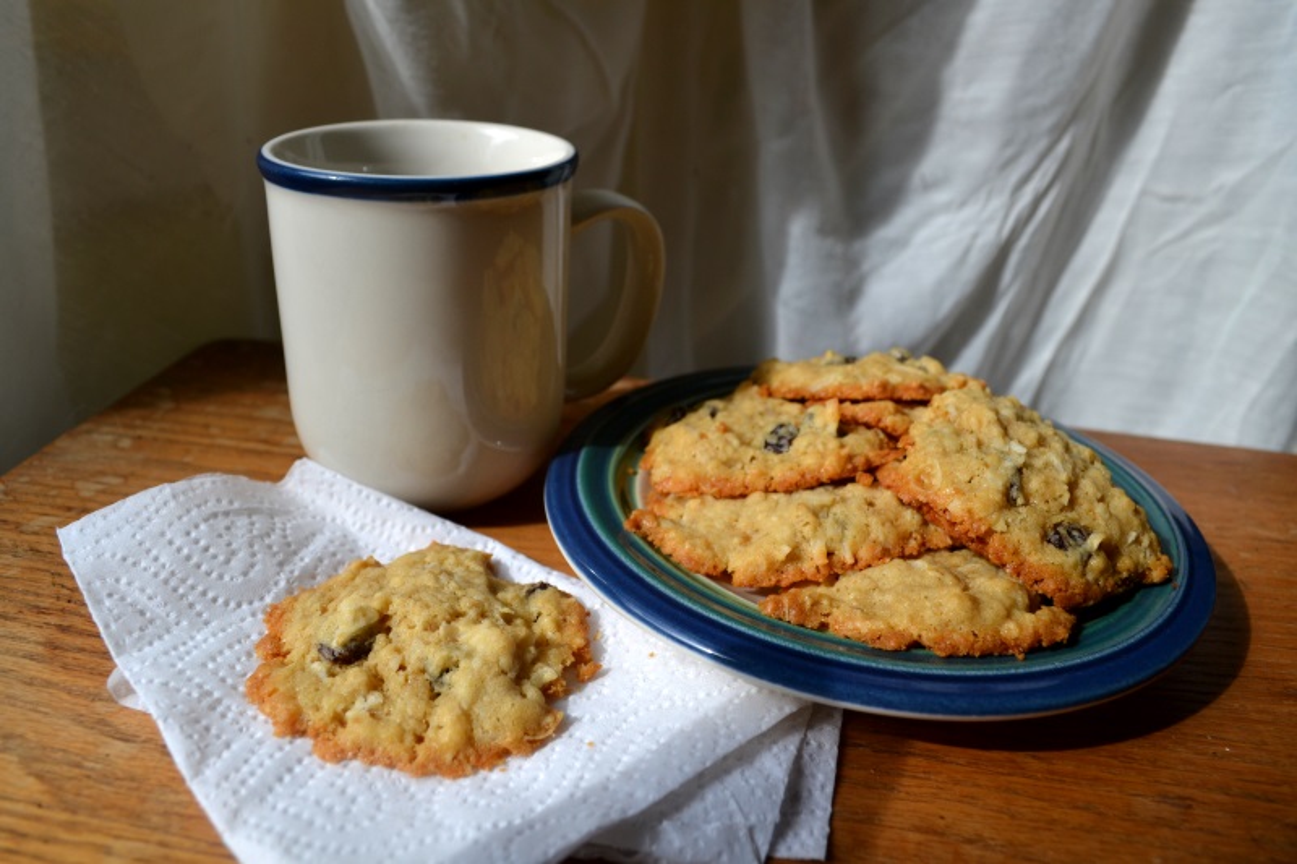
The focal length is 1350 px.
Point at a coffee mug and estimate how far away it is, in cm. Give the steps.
Position in the image: (440, 299)
Edges: (394, 120), (488, 500)
Size in pixels = √((488 - 394)² + (500 - 120)²) = 391 px
Actual size ≈ 11.0 cm
Depth = focal length × actual size / size in pixels = 1350 × 11.0 / 391 = 38.0 cm
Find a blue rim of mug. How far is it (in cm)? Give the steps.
Position in the image: (409, 182)
Edges: (256, 166), (574, 172)
Size in pixels = √((574 - 256)² + (172 - 166)²) = 318 px
Actual size ≈ 8.3 cm
Depth = focal length × actual size / size in pixels = 1350 × 8.3 / 318 = 35.2 cm
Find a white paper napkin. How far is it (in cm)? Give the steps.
Position in the image: (539, 804)
Edges: (65, 558), (824, 824)
Size in pixels = √((824 - 65)² + (824 - 558)²) = 804 px
Actual size ≈ 18.8 cm
Depth = focal length × actual size / size in pixels = 1350 × 18.8 / 804 = 31.6 cm
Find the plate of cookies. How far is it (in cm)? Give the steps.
Position in the image: (881, 538)
Edges: (550, 475), (1211, 602)
Size in pixels = √((1211 - 550)² + (602 - 475)²) = 673 px
Actual size ≈ 17.6 cm
Depth = focal length × actual size / size in pixels = 1350 × 17.6 / 673 = 35.3 cm
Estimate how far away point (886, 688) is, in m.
0.310
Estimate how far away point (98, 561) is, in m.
0.353
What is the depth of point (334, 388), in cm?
38.4
